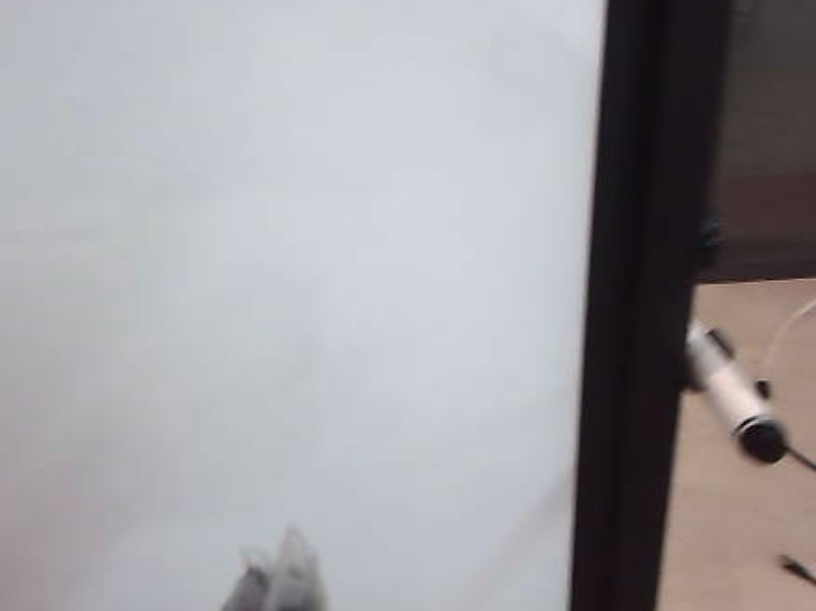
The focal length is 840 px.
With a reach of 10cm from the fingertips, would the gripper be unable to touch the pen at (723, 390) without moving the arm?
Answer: yes
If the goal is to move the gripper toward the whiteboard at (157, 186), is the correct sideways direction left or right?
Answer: left
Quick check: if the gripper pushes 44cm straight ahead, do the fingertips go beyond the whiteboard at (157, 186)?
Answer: yes
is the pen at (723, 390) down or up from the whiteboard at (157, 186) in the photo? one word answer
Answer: down
